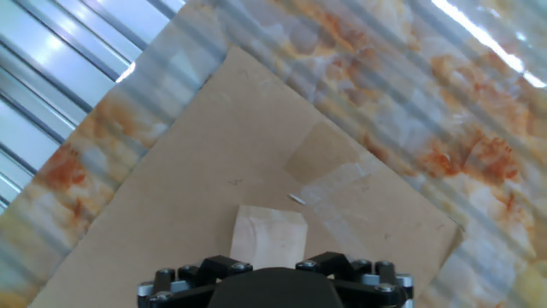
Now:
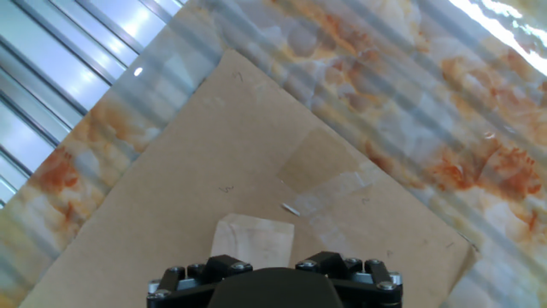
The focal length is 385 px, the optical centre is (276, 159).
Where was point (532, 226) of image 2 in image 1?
[510, 206]
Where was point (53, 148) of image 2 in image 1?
[58, 145]
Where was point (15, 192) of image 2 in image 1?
[20, 190]
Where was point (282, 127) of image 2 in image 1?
[287, 122]
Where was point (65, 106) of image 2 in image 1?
[68, 103]
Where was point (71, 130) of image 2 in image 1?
[76, 127]
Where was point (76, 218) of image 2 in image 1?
[86, 214]
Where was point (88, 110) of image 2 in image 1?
[93, 107]
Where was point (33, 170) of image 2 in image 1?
[38, 168]
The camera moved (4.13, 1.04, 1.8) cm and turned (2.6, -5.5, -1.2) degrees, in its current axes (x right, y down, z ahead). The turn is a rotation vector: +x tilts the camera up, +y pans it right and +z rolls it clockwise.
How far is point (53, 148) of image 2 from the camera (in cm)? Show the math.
Match in image 1: (58, 145)
Lens distortion: small
Without the rotation = (58, 145) rotated by (-2.6, 5.5, 1.2) degrees = (105, 159)
Disparity in x = 105 - 53 = 52 px
Pixels from centre = 105 - 276 = -171 px
Depth = (focal length × move right - pixels from centre × move ahead) / disparity = (385 × 4.13 - (-171) × 1.8) / 52 = (1590.05 - (-307.8)) / 52 = 1897.85 / 52 = 36.5 cm
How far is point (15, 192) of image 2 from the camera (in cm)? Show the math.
Match in image 1: (20, 190)
Lens distortion: small
Without the rotation = (20, 190) rotated by (-2.6, 5.5, 1.2) degrees = (69, 201)
Disparity in x = 69 - 15 = 54 px
Pixels from centre = 69 - 276 = -207 px
Depth = (focal length × move right - pixels from centre × move ahead) / disparity = (385 × 4.13 - (-207) × 1.8) / 54 = (1590.05 - (-372.6)) / 54 = 1962.65 / 54 = 36.3 cm
